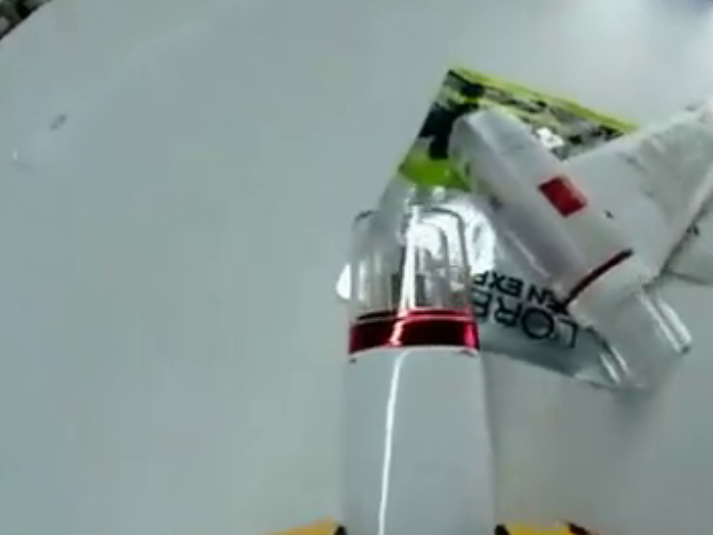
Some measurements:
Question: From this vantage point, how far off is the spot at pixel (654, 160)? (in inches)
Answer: Roughly 6 inches

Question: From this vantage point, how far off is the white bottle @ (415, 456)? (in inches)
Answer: Roughly 4 inches

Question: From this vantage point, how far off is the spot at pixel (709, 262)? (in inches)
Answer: Roughly 6 inches

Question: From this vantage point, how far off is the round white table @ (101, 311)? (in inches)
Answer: Roughly 7 inches

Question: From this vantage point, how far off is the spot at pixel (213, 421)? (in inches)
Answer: Roughly 6 inches

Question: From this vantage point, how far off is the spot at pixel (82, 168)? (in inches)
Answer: Roughly 9 inches

